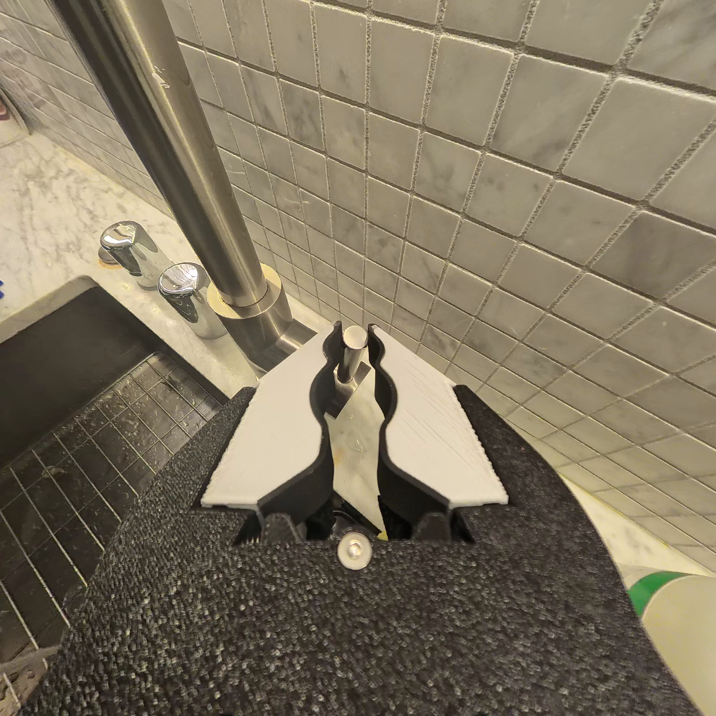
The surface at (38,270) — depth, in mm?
Approximately 352 mm.
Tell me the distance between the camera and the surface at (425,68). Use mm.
That's 108 mm.
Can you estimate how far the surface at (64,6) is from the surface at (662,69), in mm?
About 152 mm, straight-line.
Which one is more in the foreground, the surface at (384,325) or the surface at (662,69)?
That would be the surface at (662,69).
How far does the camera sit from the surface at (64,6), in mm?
It's roughly 75 mm from the lens.
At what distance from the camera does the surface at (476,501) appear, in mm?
Roughly 64 mm.
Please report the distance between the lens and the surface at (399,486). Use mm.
The depth is 71 mm.
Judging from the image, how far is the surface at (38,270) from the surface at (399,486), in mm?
It comes to 494 mm.
